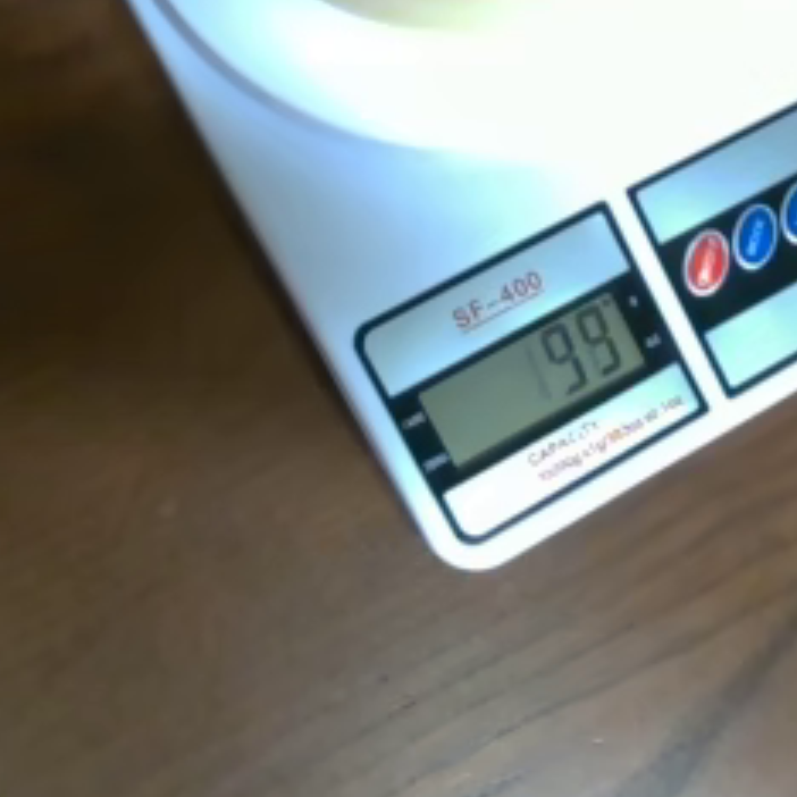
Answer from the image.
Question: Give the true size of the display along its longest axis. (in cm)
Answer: About 5.0 centimetres.

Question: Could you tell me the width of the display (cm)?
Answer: About 1.9 centimetres.

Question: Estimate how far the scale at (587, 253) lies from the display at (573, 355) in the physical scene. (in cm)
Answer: About 2.4 centimetres.

